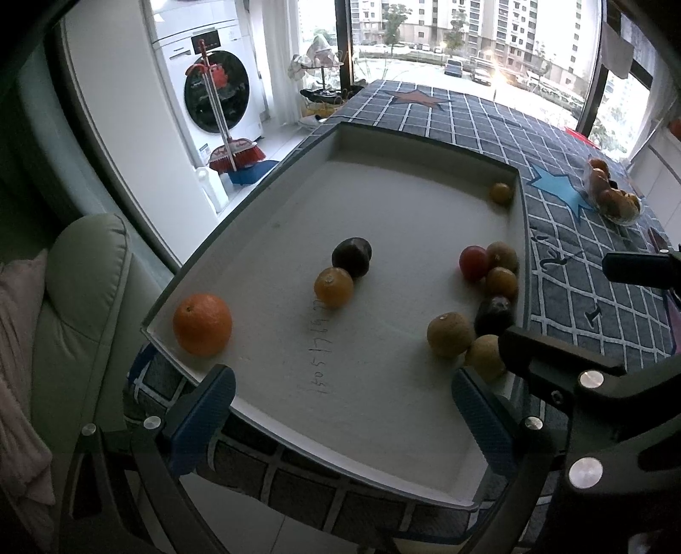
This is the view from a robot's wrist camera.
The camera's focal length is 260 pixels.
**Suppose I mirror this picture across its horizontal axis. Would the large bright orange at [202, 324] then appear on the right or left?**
left

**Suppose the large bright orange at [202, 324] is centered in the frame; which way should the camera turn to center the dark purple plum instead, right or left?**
right

